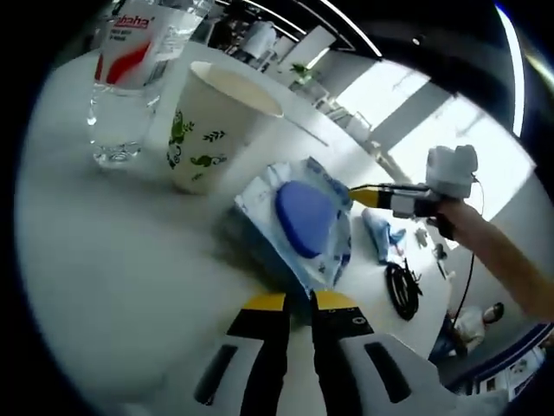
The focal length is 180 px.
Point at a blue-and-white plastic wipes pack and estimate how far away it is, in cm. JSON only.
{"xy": [299, 221], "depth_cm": 16.9}
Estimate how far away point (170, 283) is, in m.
0.079
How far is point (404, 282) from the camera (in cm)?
28.6
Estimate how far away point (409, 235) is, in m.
0.594
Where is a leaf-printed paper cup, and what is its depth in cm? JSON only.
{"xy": [212, 130], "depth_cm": 8.6}
